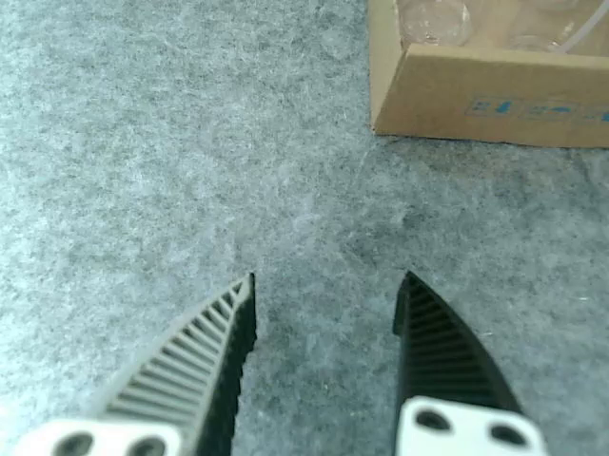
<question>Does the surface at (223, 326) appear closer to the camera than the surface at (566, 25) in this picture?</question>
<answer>Yes</answer>
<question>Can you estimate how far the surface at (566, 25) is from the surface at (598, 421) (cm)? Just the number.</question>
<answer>20.1</answer>
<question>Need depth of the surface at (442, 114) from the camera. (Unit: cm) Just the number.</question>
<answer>19.5</answer>
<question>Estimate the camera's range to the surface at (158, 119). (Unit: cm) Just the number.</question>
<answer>20.9</answer>
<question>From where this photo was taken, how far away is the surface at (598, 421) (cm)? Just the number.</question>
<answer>16.6</answer>
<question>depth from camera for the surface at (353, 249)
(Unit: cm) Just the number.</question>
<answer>19.0</answer>
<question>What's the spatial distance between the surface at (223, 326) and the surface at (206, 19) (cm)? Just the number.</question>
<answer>18.3</answer>
